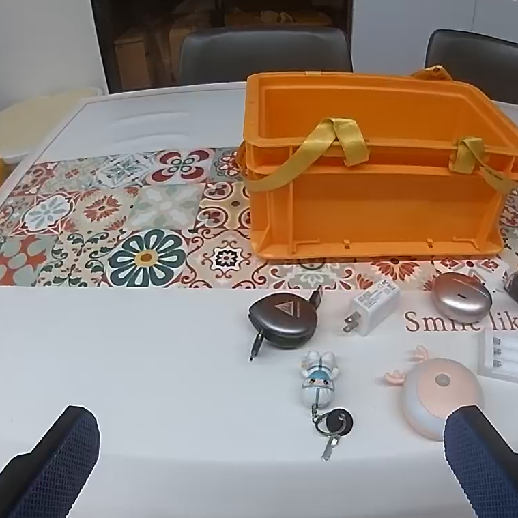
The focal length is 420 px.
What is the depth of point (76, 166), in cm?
61.5
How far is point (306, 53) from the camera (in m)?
0.792
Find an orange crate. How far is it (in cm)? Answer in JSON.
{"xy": [403, 201], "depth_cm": 40.2}
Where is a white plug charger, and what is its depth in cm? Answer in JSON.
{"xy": [369, 306], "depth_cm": 35.9}
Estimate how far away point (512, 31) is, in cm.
101.2
